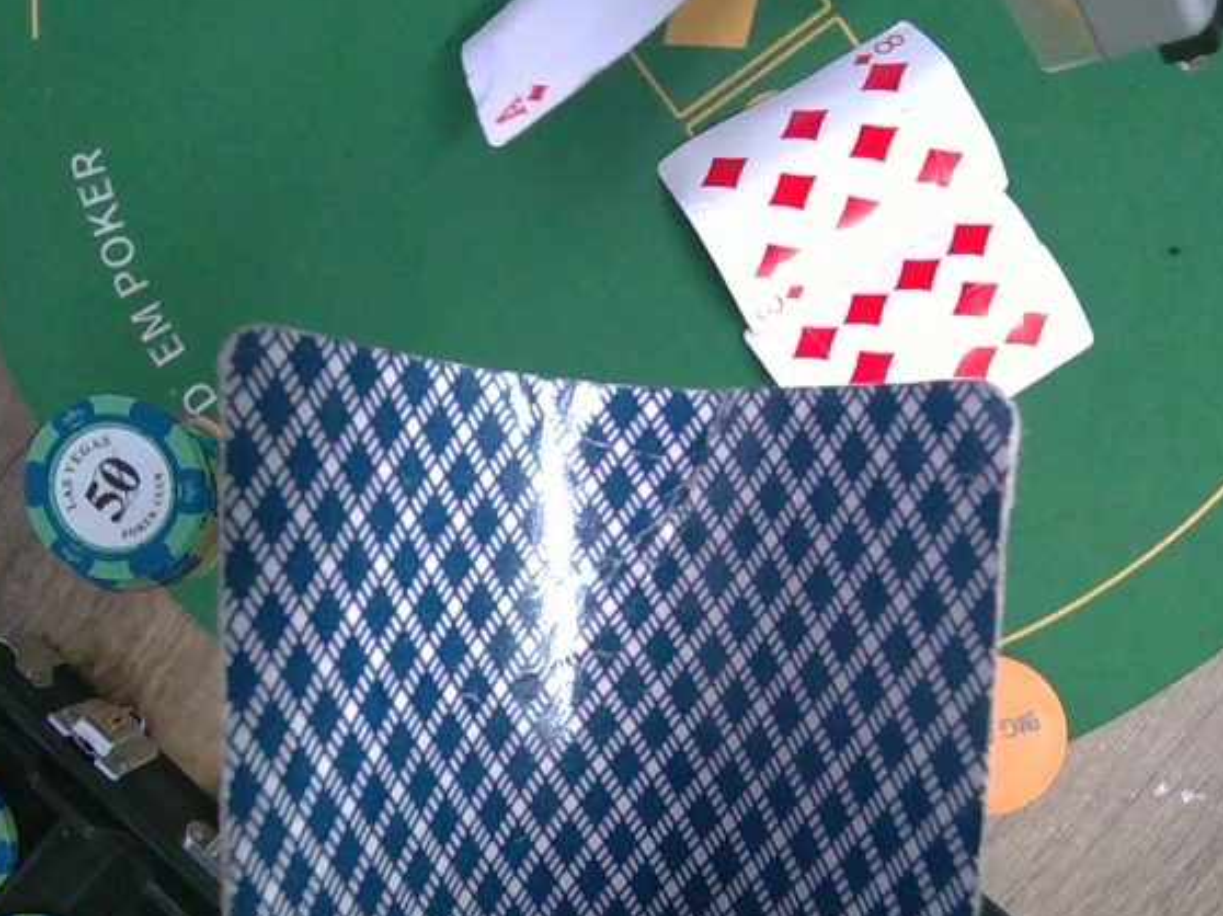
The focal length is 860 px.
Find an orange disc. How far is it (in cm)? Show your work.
Location: (1029, 715)
Endpoints: (1025, 805), (1033, 669)
Span in the image = sqrt((1033 - 1025)**2 + (805 - 669)**2) = 136 px
Actual span ~ 4.1 cm
Depth = focal length * actual span / span in the image = 860 * 4.1 / 136 = 25.9 cm
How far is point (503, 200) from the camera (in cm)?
25.8
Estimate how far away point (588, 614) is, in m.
0.061
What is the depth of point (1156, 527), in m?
0.252
